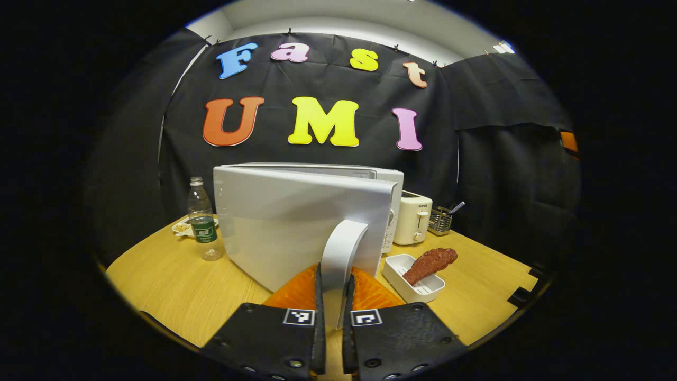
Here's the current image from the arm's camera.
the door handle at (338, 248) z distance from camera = 11.5cm.
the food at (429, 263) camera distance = 27.0cm.
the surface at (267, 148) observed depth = 70.3cm.
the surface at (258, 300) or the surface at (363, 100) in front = The surface at (258, 300).
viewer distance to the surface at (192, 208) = 26.8cm.
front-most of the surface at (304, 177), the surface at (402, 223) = The surface at (304, 177).
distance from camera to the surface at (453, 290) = 23.5cm.
